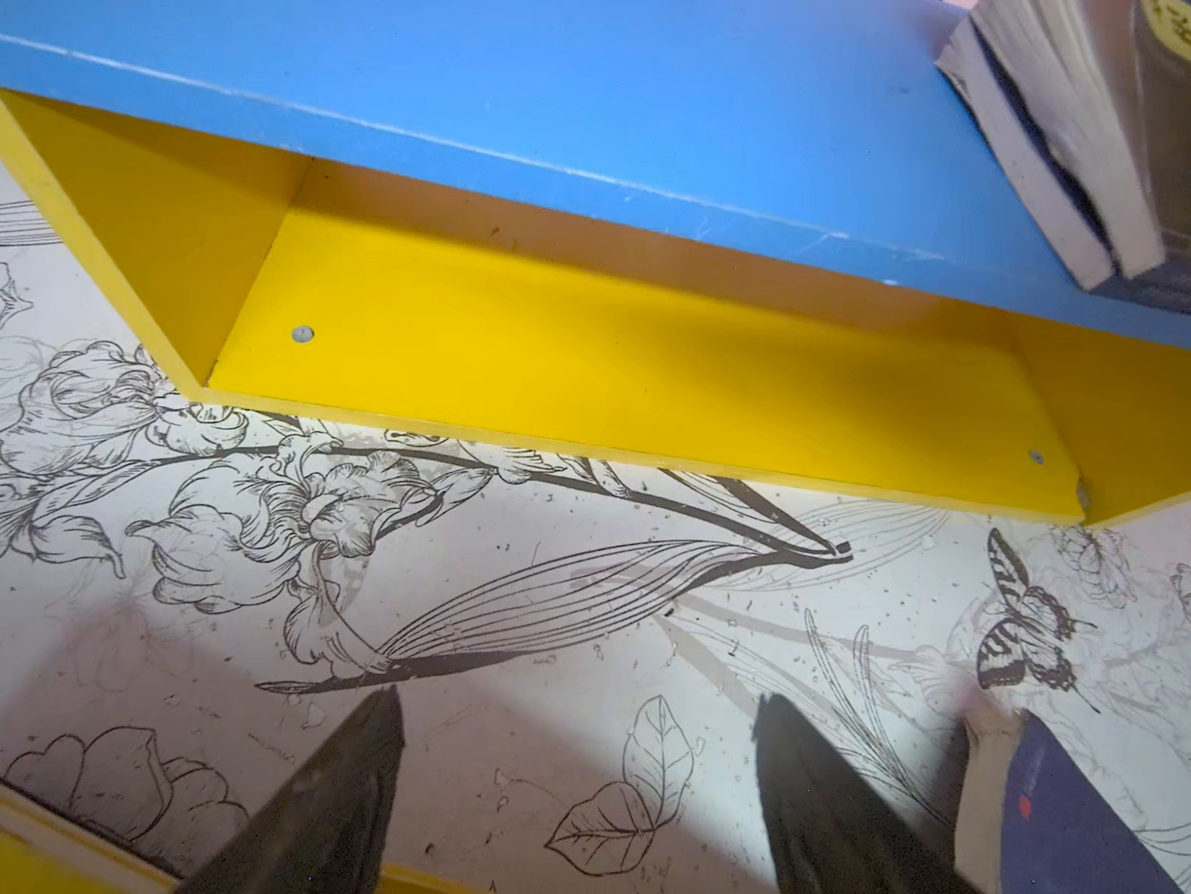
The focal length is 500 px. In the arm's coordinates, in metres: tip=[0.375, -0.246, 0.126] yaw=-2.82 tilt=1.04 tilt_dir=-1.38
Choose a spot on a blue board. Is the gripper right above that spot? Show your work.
Blue board: pixel (770, 128)
Where the gripper would land: (503, 751)
Offset right in the image ≈ 0.059 m
Offset up in the image ≈ 0.158 m
Image right, in the arm's axes = (cos(yaw), sin(yaw)) = (cos(-2.82), sin(-2.82)) = (-0.949, -0.316)
Image up, in the arm's axes = (-sin(yaw), cos(yaw)) = (0.316, -0.949)
Move = offset right * image right + offset up * image up = 0.059 * (-0.949, -0.316) + 0.158 * (0.316, -0.949) = (-0.006, -0.169) m
Target = tip + move = (0.375, -0.246) + (-0.006, -0.169) = (0.369, -0.415) m
Length of the move = sqrt((-0.006)^2 + (-0.169)^2) = 0.169 m
Lined up (within 0.02 m)? 0.169 >= 0.02, so no
